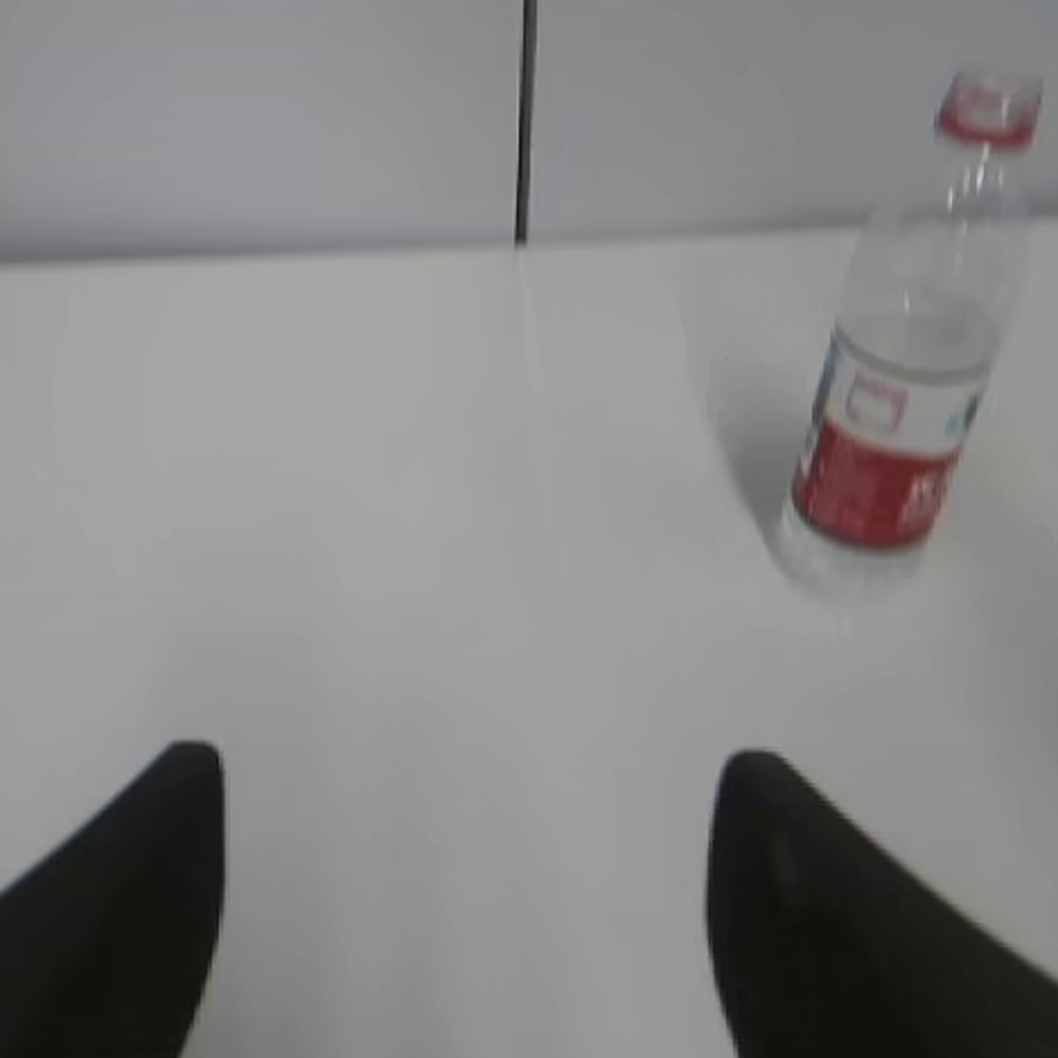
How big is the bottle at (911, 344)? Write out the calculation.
Real size ≈ 21.6 cm
Edges: (824, 592), (1006, 77)
Size in pixels = √((1006 − 824)² + (592 − 77)²) = 546 px
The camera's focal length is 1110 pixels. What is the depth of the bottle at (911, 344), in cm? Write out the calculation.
Depth = focal length × real size / size in pixels = 1110 × 21.6 / 546 = 43.9 cm
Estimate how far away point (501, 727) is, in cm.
44.1
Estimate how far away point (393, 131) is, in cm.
67.7
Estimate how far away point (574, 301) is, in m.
0.68
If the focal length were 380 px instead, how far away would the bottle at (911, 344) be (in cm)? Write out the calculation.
Depth = focal length × real size / size in pixels = 380 × 21.6 / 546 = 15.0 cm
